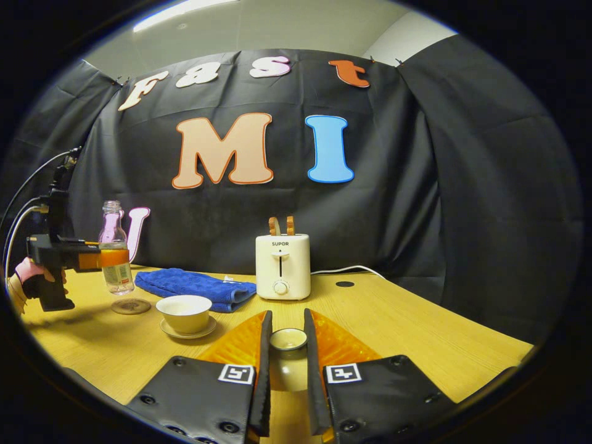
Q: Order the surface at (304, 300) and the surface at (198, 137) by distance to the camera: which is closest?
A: The surface at (304, 300) is nearer.
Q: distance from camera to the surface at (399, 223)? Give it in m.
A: Estimated at 0.641 meters.
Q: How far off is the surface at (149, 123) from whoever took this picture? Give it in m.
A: Roughly 0.625 meters.
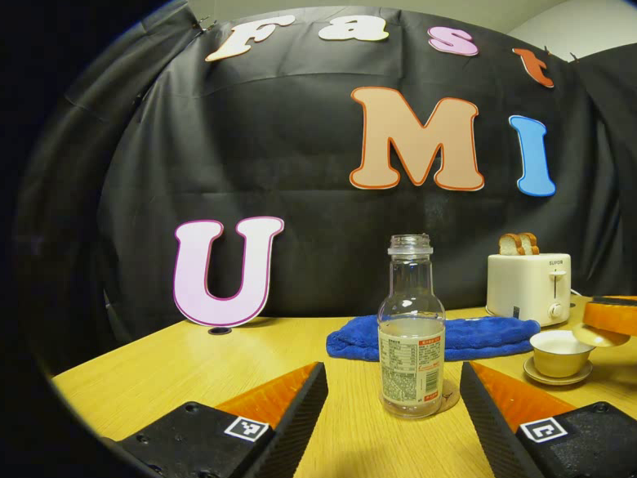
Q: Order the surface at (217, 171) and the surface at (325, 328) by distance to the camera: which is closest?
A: The surface at (325, 328) is nearer.
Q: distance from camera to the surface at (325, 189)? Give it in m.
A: Estimated at 0.608 meters.
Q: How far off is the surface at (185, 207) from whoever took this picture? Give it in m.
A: Roughly 0.645 meters.
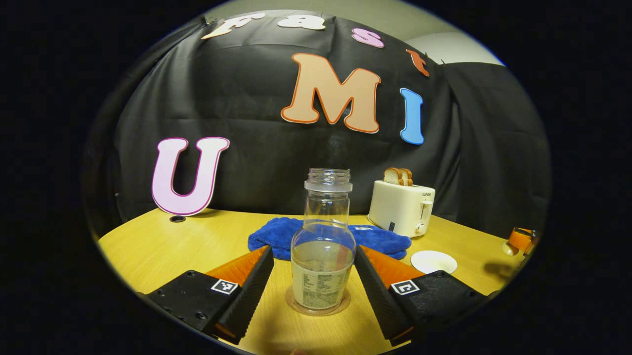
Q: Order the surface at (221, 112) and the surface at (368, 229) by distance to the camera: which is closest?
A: The surface at (368, 229) is nearer.
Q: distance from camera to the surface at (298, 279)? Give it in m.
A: Estimated at 0.111 meters.
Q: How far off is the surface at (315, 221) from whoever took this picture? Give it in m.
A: Roughly 0.114 meters.
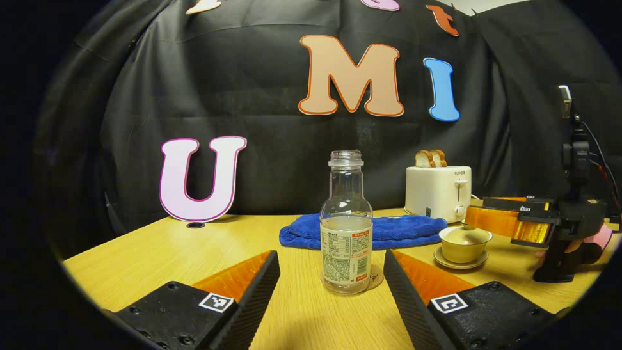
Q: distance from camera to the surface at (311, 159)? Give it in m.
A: Estimated at 0.601 meters.
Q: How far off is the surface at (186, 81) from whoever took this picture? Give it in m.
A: Roughly 0.541 meters.
